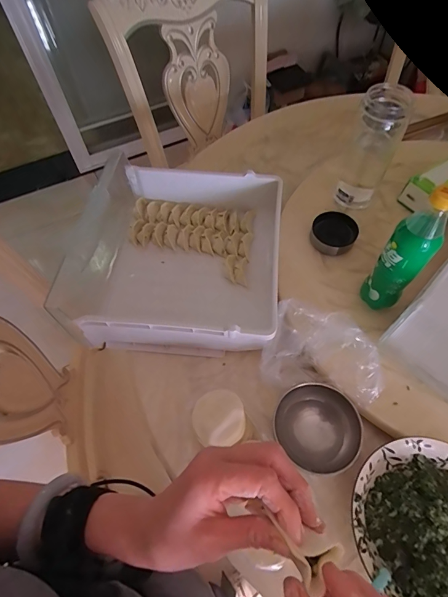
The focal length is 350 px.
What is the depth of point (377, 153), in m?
0.63
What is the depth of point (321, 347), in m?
0.50
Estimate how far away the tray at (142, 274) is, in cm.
66.6
